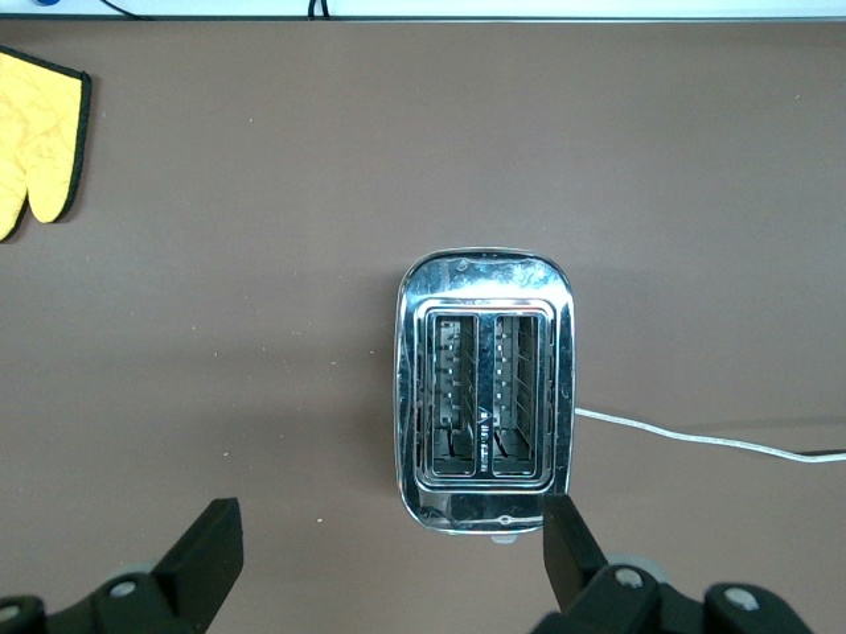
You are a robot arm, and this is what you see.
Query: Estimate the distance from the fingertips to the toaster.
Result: Something like 0.283 m.
